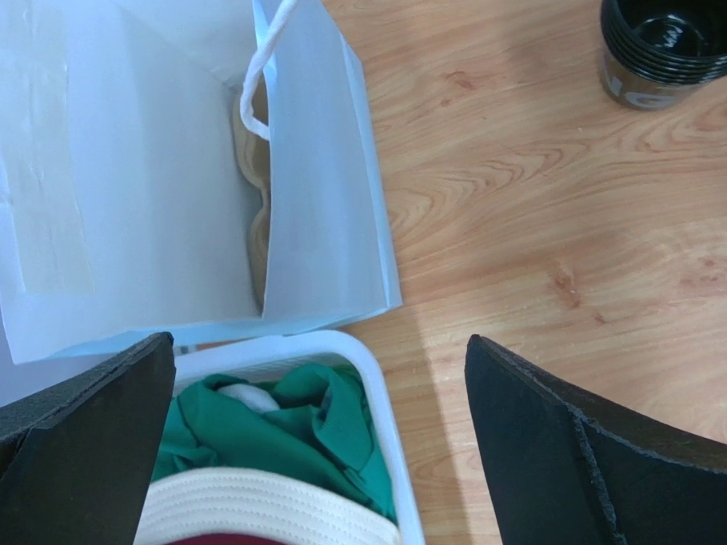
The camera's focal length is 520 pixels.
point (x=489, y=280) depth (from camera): 41.3 cm
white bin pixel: (x=379, y=397)
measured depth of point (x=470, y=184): 41.9 cm
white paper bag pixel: (x=138, y=169)
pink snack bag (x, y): not visible
